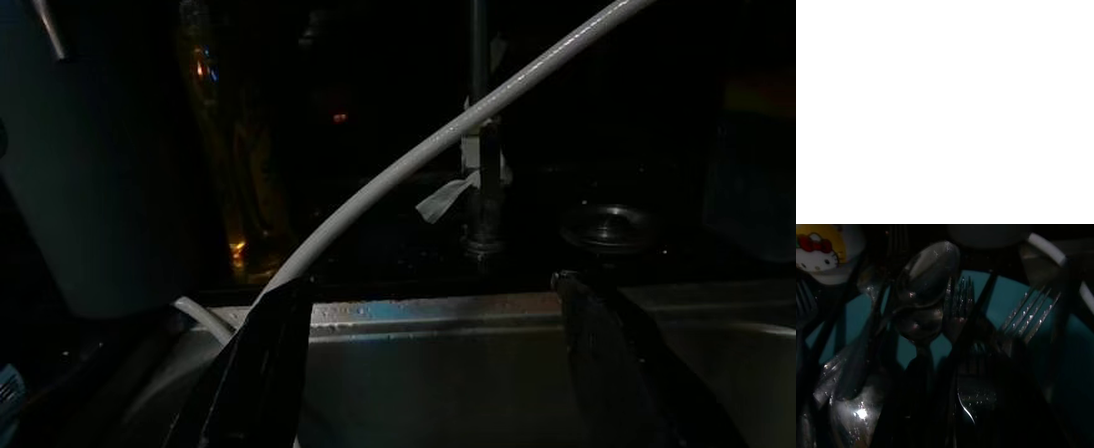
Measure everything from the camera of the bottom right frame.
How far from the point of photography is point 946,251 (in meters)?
0.16

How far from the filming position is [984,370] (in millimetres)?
97

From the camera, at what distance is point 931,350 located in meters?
0.13

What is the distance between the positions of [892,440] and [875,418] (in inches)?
2.25

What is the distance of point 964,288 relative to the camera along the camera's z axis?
0.508 feet

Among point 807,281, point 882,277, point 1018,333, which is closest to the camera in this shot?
point 1018,333

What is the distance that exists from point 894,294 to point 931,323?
0.135 ft

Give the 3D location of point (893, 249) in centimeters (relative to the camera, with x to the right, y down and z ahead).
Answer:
(-5.4, -8.9, 19.7)

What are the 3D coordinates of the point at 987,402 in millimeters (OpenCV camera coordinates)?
(18, 29, 80)

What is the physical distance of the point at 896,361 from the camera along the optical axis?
13.5 centimetres

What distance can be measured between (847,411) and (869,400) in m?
0.01

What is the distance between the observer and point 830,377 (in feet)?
0.41

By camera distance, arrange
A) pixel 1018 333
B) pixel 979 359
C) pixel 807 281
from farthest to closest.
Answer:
pixel 807 281 > pixel 1018 333 > pixel 979 359

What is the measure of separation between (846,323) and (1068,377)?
0.532 ft

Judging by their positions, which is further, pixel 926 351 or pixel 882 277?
pixel 882 277

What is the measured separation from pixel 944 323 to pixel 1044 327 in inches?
2.76

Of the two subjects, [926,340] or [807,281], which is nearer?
[926,340]

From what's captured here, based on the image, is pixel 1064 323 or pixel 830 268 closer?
pixel 1064 323

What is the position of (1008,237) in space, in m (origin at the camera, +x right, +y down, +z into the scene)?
(0.071, -0.109, 0.210)

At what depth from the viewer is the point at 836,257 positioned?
192 mm

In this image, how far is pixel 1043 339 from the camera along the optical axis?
0.411 ft

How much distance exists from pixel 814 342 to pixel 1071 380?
0.583ft

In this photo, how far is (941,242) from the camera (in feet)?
0.54
